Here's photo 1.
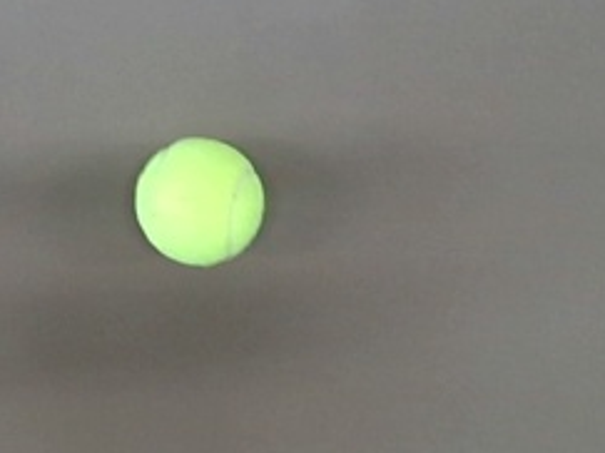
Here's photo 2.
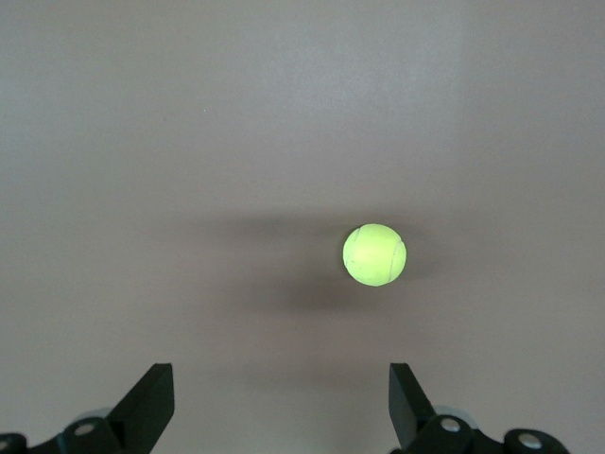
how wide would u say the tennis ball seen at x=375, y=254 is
approximately 6.5 cm
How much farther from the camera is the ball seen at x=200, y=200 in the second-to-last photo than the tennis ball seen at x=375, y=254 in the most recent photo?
10.9 cm
